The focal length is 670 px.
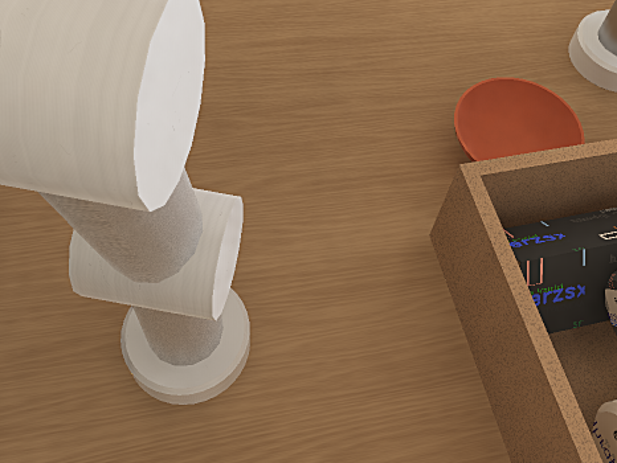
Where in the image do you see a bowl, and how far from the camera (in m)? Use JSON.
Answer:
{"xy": [513, 119], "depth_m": 0.708}

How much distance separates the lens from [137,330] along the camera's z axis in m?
0.546

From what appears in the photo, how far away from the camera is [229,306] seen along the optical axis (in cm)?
56.0

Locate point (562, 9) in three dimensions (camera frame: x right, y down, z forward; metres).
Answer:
(0.314, -0.275, 0.804)

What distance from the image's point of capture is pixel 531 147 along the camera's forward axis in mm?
693

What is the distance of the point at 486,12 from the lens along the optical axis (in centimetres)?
79.4

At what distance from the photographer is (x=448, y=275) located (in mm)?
610

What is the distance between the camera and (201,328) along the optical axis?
19.07 inches

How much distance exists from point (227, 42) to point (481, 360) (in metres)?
0.434

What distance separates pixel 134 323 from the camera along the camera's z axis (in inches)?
21.61

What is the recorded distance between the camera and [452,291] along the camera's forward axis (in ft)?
1.992

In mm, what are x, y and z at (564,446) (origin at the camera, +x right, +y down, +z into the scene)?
(169, 141, 449)

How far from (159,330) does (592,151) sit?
372 mm
